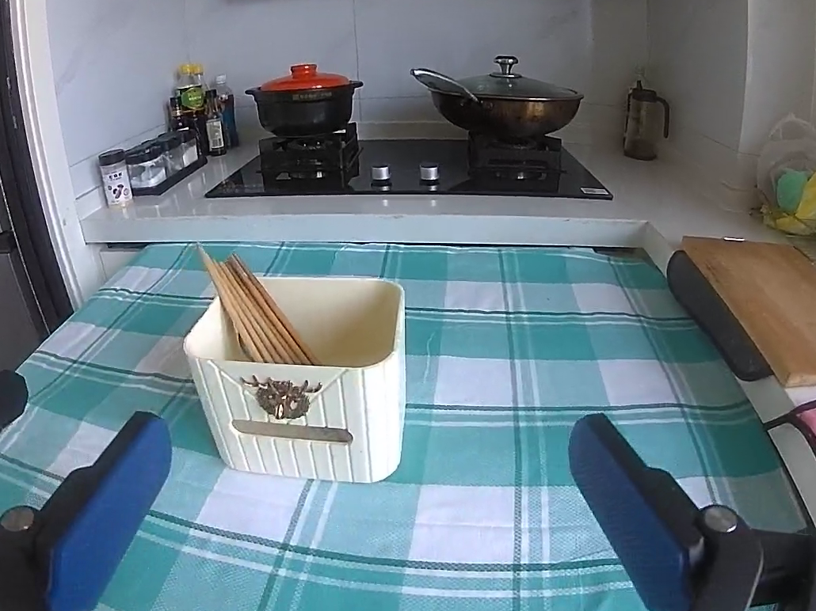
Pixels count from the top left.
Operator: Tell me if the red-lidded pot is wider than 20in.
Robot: no
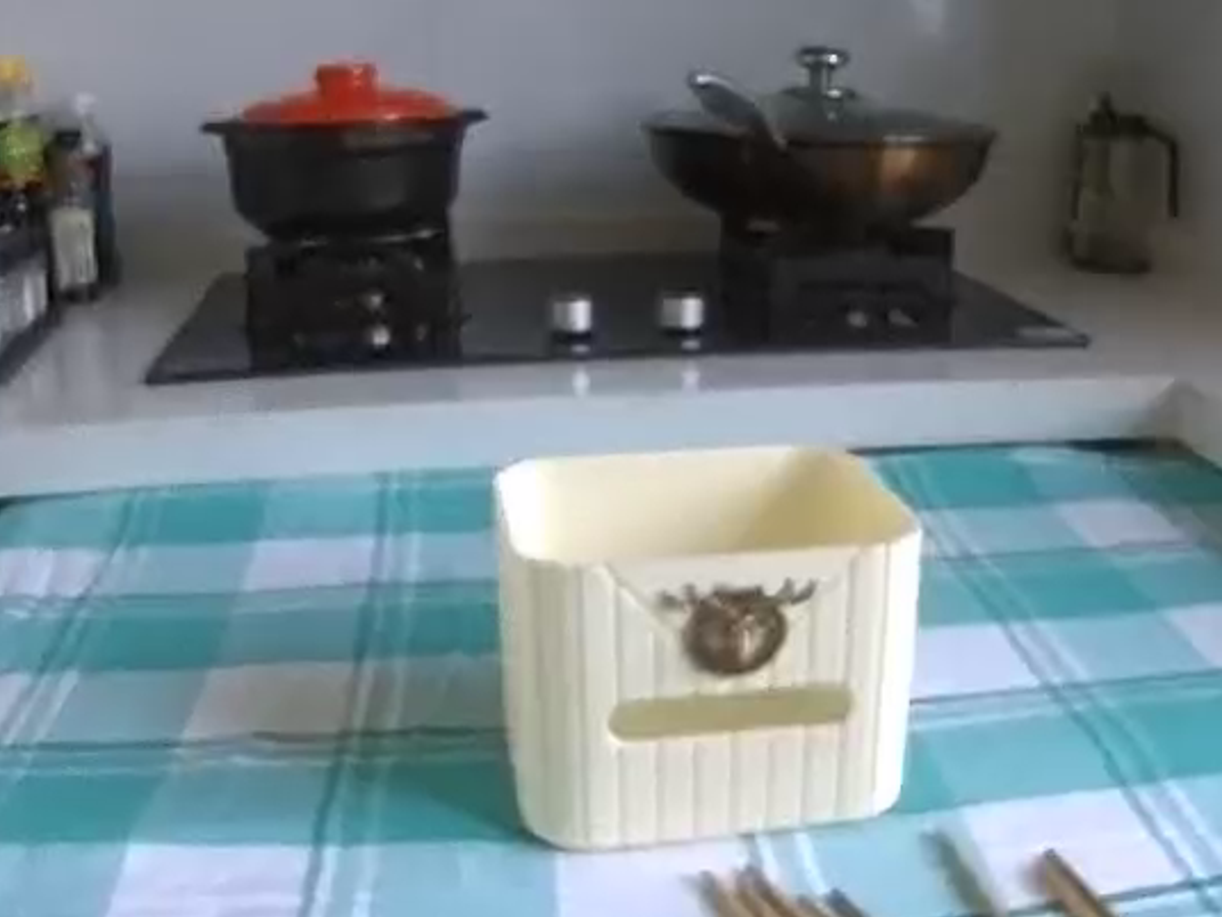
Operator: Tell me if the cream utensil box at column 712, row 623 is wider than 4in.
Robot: yes
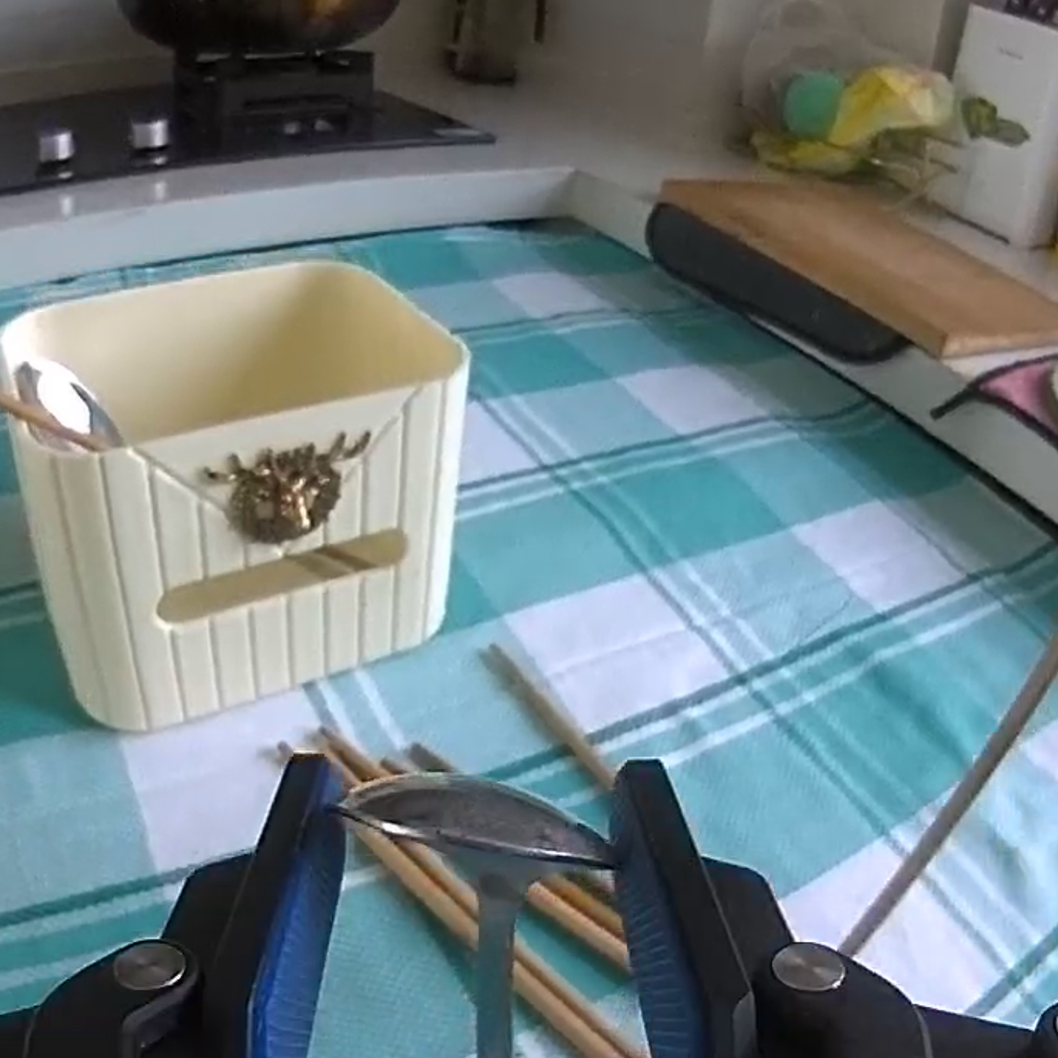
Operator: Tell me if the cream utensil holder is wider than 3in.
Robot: yes
